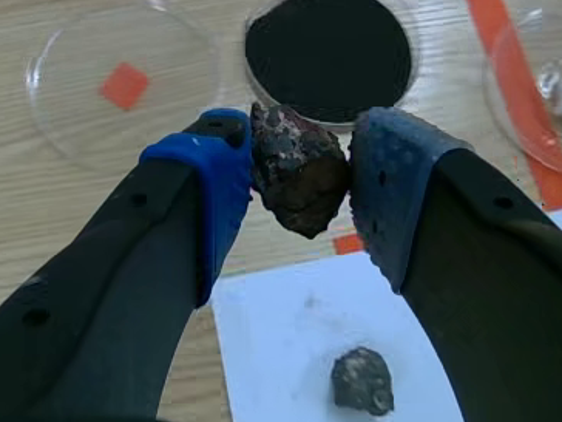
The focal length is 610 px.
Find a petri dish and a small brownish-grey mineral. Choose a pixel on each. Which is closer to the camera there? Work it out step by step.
Petri dish: at (124, 78), depth ~ 29.9 cm
Small brownish-grey mineral: at (301, 176), depth ~ 13.8 cm
Depths: 13.8 < 29.9
Answer: small brownish-grey mineral
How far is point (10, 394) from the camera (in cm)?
6.5
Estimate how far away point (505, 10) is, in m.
0.322
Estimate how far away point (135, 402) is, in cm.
9.3
